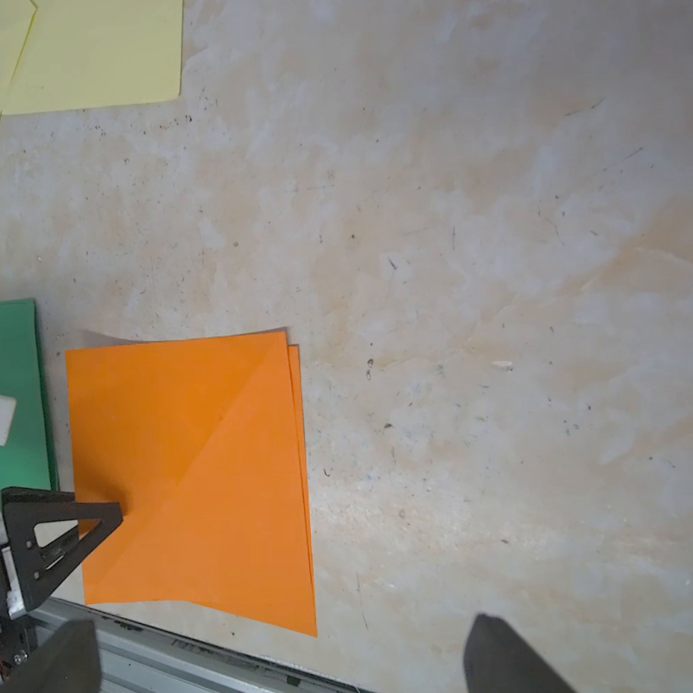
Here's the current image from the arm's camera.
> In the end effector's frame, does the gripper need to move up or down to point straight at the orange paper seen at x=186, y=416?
down
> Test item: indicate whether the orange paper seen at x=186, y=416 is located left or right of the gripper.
left
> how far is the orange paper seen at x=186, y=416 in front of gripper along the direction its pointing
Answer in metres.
0.232
